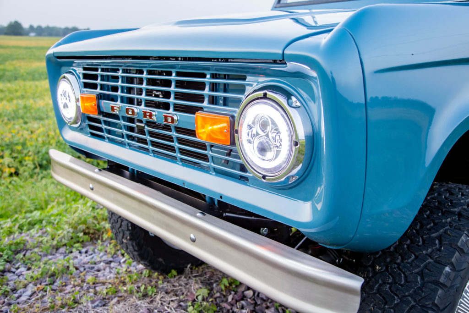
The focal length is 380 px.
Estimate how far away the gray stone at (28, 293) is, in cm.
228.9
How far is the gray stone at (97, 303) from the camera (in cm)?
218.0
